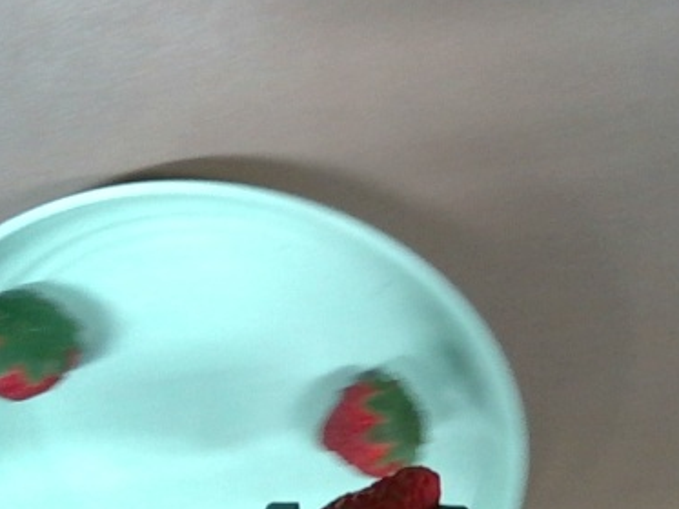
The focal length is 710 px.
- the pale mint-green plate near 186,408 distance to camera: 0.237 m
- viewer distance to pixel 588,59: 0.201 m
